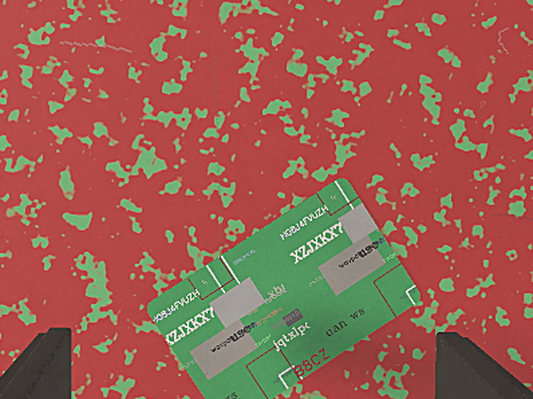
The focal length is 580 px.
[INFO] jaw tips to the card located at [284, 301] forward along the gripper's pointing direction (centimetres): 6.4
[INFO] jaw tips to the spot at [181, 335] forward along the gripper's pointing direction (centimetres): 6.2
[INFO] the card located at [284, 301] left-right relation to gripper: right
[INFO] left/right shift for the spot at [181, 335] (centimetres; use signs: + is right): -2.1
